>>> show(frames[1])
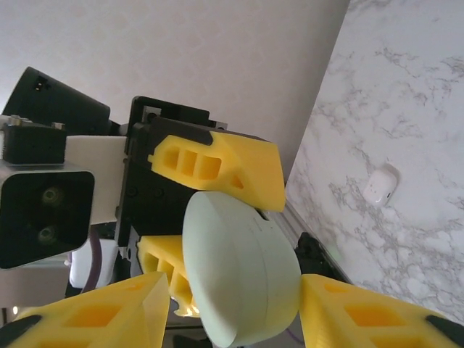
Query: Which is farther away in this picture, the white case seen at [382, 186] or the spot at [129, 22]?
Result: spot at [129, 22]
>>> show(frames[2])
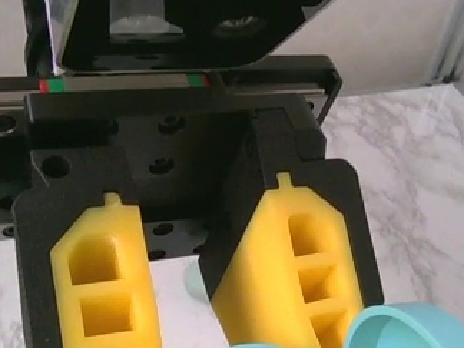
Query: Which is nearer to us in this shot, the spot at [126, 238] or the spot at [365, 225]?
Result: spot at [126, 238]
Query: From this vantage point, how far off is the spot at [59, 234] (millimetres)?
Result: 113
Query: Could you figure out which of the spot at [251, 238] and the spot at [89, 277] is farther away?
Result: spot at [251, 238]
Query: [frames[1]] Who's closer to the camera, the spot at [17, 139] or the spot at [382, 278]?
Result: spot at [17, 139]
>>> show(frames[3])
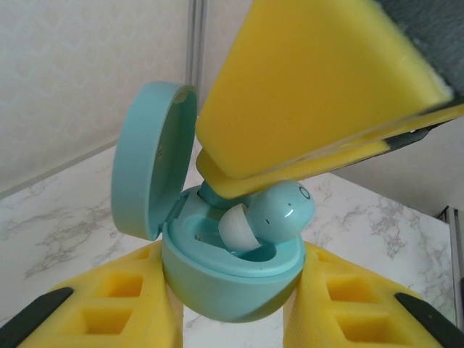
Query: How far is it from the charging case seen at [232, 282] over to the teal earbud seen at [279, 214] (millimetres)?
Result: 20
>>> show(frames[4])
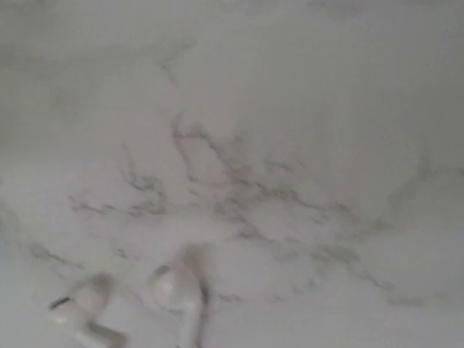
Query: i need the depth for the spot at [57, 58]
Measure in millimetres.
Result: 259
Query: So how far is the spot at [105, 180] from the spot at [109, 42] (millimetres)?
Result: 61
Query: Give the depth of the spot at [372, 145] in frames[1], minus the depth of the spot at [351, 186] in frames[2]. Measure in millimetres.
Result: 355
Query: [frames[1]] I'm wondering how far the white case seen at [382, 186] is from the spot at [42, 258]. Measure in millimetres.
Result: 453
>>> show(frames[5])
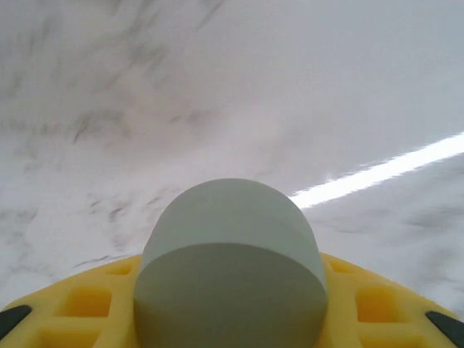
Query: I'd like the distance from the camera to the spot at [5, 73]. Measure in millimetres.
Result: 127
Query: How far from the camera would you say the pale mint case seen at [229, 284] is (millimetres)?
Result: 61
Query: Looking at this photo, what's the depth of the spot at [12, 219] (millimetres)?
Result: 152
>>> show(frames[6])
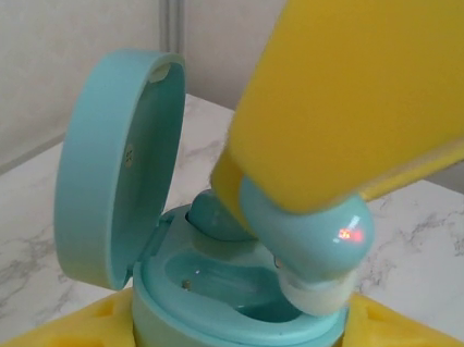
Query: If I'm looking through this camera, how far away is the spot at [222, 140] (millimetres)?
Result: 690
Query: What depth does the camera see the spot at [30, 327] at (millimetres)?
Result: 395
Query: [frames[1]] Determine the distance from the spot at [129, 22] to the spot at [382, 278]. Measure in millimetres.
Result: 652
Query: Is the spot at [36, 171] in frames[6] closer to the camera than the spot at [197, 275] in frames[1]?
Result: No.
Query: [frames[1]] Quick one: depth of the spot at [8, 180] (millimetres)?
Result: 107
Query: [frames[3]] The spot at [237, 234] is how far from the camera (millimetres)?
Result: 74
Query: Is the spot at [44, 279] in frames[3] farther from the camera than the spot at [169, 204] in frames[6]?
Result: No.
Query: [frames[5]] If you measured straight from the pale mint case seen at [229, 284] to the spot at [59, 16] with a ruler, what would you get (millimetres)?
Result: 119
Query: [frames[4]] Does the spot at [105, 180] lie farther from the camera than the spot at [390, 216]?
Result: Yes.
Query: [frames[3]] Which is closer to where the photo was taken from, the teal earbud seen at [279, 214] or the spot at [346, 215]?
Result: teal earbud seen at [279, 214]
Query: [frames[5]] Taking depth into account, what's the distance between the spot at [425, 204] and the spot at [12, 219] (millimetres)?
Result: 201
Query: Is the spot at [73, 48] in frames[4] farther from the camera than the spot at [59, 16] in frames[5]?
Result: Yes.
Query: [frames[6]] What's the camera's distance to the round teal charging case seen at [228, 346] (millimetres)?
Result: 59
